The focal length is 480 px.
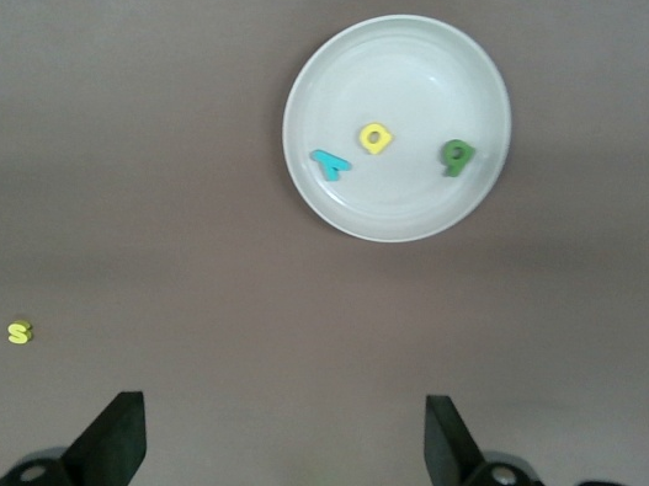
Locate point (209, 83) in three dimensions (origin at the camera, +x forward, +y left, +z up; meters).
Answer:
(0.424, 0.103, 0.144)

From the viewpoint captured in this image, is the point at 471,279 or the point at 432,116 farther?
the point at 471,279

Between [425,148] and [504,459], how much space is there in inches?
15.34

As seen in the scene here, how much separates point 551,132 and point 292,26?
0.25 metres

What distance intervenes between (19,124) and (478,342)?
507 millimetres

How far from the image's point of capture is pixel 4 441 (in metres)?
0.57

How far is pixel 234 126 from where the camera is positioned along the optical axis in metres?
0.44

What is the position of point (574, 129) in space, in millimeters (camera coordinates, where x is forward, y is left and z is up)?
(438, -231, 105)

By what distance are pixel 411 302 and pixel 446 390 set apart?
0.12 m

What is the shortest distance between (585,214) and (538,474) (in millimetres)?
329

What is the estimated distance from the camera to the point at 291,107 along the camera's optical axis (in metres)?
0.41

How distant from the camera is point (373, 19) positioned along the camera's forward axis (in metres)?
0.38

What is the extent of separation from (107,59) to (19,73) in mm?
83

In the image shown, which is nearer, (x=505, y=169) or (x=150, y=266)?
(x=505, y=169)

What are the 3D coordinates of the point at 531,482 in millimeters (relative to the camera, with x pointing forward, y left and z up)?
(104, -45, -52)

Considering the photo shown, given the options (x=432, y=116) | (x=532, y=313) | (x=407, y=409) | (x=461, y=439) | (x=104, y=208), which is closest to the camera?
(x=461, y=439)

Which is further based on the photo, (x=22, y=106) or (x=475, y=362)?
(x=475, y=362)

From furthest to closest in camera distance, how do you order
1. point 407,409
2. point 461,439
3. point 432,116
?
point 407,409
point 432,116
point 461,439

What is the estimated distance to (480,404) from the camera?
544 millimetres

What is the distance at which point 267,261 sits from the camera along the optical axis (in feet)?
1.59

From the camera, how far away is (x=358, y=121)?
16.99 inches

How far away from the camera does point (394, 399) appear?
543 millimetres

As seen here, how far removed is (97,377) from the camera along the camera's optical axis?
53.5cm
